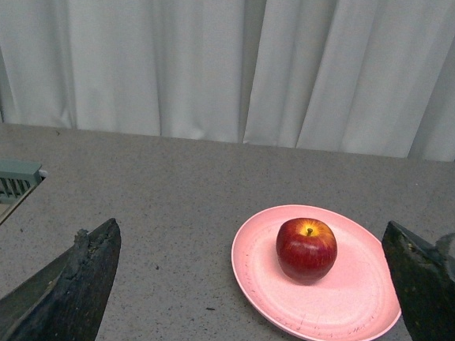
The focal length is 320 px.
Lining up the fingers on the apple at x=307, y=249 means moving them 0.097 m right and 0.205 m down.
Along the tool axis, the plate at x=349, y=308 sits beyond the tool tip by 0.176 m.
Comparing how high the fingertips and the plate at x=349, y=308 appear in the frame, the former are higher.
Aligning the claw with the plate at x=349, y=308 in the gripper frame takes 0.153 m right and 0.278 m down.
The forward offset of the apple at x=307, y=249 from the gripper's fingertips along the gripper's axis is 0.206 m.
